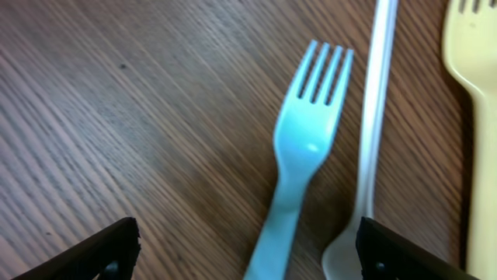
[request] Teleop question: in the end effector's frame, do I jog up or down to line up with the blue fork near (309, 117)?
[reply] up
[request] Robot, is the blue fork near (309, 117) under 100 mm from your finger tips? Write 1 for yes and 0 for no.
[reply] 1
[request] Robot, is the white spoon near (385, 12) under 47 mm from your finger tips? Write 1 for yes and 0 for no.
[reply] 0
